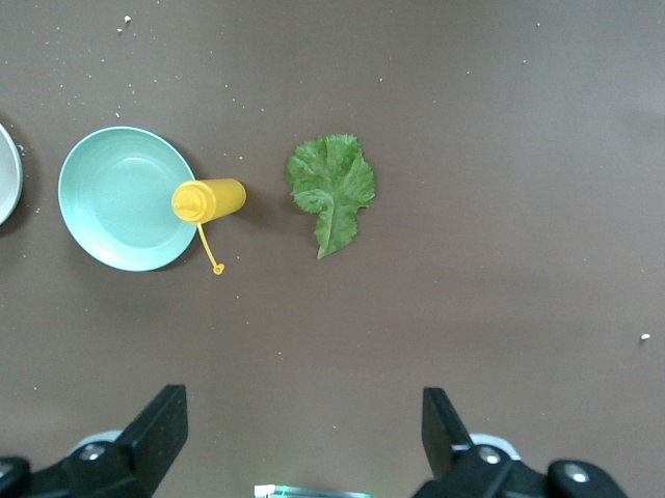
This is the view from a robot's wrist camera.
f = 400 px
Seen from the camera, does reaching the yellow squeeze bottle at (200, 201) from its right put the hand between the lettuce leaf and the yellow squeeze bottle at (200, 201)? yes
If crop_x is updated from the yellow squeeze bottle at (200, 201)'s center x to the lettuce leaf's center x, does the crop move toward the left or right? right
